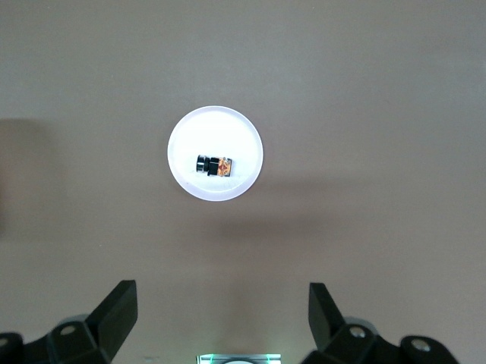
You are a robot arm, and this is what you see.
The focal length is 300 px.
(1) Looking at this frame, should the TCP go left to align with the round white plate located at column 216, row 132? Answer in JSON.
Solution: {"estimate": true}
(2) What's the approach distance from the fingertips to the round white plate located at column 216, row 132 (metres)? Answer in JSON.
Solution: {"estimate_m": 0.431}
